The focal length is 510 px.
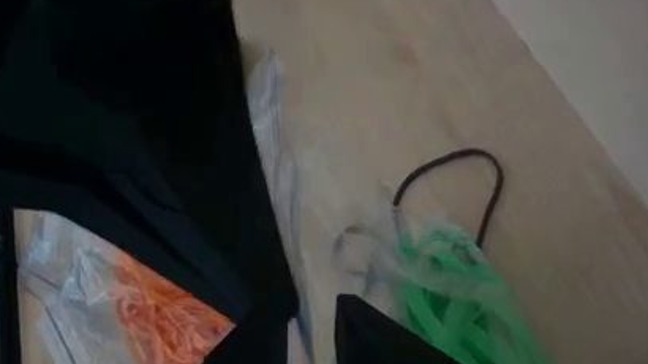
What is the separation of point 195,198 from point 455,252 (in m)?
0.163

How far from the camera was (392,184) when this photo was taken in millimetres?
264

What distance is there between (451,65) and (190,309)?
196mm

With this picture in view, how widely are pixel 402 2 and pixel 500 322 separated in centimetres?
17.5

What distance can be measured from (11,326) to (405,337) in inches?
19.39

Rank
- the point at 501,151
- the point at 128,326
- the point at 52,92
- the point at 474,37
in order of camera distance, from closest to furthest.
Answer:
the point at 52,92 < the point at 501,151 < the point at 474,37 < the point at 128,326

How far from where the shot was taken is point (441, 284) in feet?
0.761

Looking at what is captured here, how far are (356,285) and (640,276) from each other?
0.119 meters

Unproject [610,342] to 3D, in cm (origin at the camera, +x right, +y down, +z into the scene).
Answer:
(10.5, 5.9, 19.4)

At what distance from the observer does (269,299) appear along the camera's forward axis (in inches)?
4.19

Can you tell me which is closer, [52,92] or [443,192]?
[52,92]

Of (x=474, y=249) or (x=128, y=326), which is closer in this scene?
(x=474, y=249)

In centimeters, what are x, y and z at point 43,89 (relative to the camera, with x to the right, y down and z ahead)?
(-4.7, -1.5, 8.2)

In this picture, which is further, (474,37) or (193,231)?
(474,37)

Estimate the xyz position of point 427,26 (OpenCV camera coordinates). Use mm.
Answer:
(52, -80, 278)

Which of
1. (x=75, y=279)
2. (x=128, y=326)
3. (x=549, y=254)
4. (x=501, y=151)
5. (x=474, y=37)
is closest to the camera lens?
(x=549, y=254)

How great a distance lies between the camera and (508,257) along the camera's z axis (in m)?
0.223

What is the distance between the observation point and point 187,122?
9.9 centimetres

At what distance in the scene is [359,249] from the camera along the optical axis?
0.264 meters

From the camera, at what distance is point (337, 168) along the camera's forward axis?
28.6cm

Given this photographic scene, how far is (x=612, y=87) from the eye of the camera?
0.219 meters

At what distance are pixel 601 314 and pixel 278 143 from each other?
191 millimetres

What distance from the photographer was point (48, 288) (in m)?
0.419
